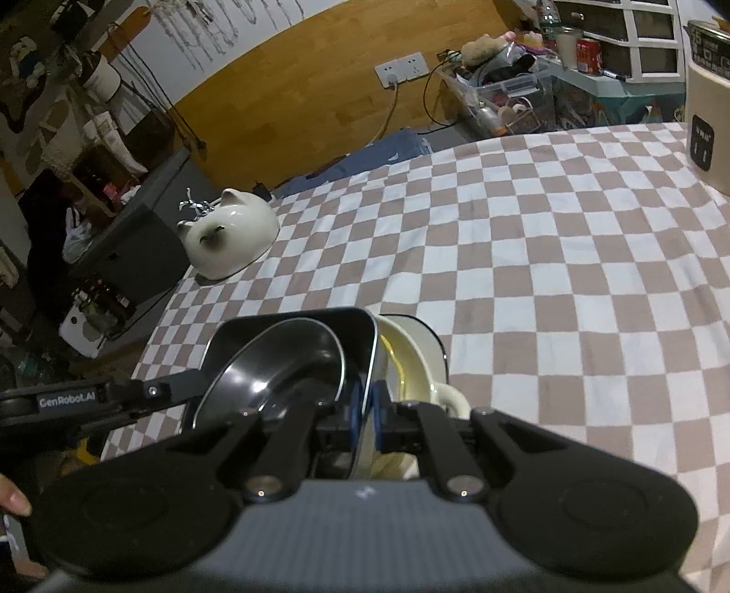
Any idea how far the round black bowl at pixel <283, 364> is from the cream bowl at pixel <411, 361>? 8.9 centimeters or so.
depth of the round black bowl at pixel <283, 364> Estimated at 18.4 centimeters.
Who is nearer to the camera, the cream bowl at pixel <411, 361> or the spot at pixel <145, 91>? the cream bowl at pixel <411, 361>
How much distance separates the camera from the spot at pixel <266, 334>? Looks like 18.5 centimeters.
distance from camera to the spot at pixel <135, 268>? The camera is 111.1 centimeters from the spot at pixel <135, 268>.
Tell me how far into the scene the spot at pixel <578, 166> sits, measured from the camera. About 35.8 centimeters from the camera.
